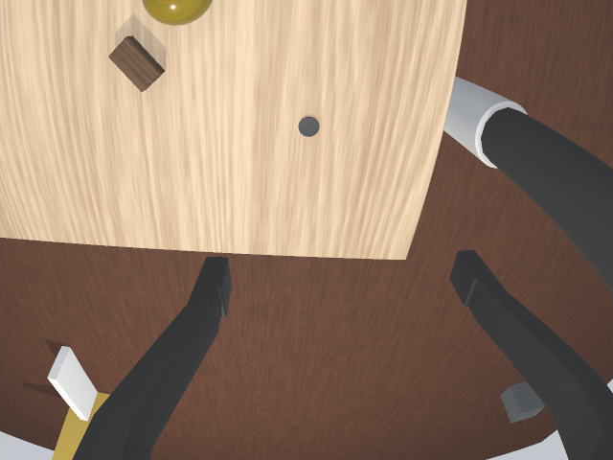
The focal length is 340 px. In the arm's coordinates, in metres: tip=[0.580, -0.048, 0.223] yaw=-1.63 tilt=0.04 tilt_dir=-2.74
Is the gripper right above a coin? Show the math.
Coin: at (308, 126)
Spot straight below the gripper: (302, 107)
Gap right in the image ≈ 0.006 m
Gap up in the image ≈ -0.023 m
Image right, in the arm's axes = (cos(yaw), sin(yaw)) = (cos(-1.63), sin(-1.63)) = (-0.059, -0.998)
Image up, in the arm's axes = (-sin(yaw), cos(yaw)) = (0.998, -0.059)
Move = gap right × image right + gap up × image up = 0.006 × (-0.059, -0.998) + (-0.023) × (0.998, -0.059) = (-0.023, -0.005) m
Target = tip + move = (0.580, -0.048) + (-0.023, -0.005) = (0.557, -0.053) m
Length of the move = √((-0.023)² + (-0.005)²) = 0.024 m
Lined up (within 0.02 m)? 0.024 ≥ 0.02, so no
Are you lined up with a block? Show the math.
Block: at (136, 63)
Spot straight below the gripper: (302, 107)
Gap right in the image ≈ -0.173 m
Gap up in the image ≈ 0.066 m
Image right, in the arm's axes = (cos(yaw), sin(yaw)) = (cos(-1.63), sin(-1.63)) = (-0.059, -0.998)
Image up, in the arm's axes = (-sin(yaw), cos(yaw)) = (0.998, -0.059)
Move = gap right × image right + gap up × image up = -0.173 × (-0.059, -0.998) + 0.066 × (0.998, -0.059) = (0.076, 0.169) m
Target = tip + move = (0.580, -0.048) + (0.076, 0.169) = (0.656, 0.121) m
Length of the move = √(0.076² + 0.169²) = 0.185 m
Lined up (within 0.02 m)? 0.185 ≥ 0.02, so no
